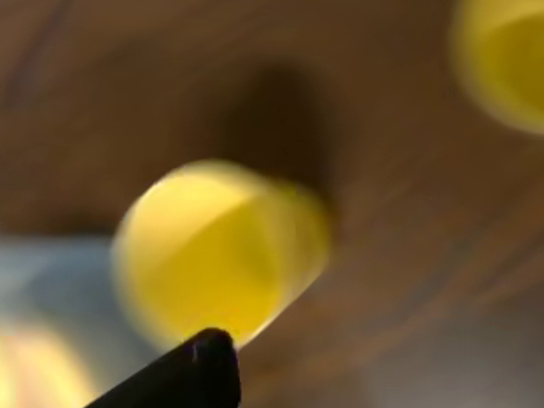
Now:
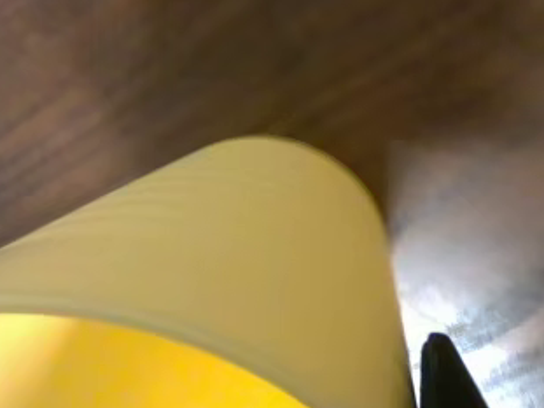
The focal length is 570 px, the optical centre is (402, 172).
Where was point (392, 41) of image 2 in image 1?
[369, 172]
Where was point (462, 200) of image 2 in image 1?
[399, 243]
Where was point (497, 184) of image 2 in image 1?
[415, 236]
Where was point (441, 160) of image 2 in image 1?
[390, 224]
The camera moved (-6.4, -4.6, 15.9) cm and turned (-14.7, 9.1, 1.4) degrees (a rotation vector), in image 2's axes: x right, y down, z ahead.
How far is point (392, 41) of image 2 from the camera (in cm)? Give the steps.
Same point in image 1: (369, 172)
Lens distortion: small
Corrected for the turn = (369, 172) rotated by (14.7, -9.1, -1.4) degrees = (271, 22)
Shift in x = 271 - 392 = -121 px
Pixels from centre = 271 - 402 = -131 px
Depth = (focal length · move right - pixels from centre · move ahead) / shift = (570 · (-6.4) - (-131) · 15.9) / (-121) = (-3648 - (-2082.9)) / (-121) = -1565.1 / (-121) = 12.9 cm
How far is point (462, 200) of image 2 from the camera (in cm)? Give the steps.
Same point in image 1: (399, 243)
Lens distortion: small
Corrected for the turn = (399, 243) rotated by (14.7, -9.1, -1.4) degrees = (307, 97)
Shift in x = 307 - 462 = -155 px
Pixels from centre = 307 - 402 = -95 px
Depth = (focal length · move right - pixels from centre · move ahead) / shift = (570 · (-6.4) - (-95) · 15.9) / (-155) = (-3648 - (-1510.5)) / (-155) = -2137.5 / (-155) = 13.8 cm
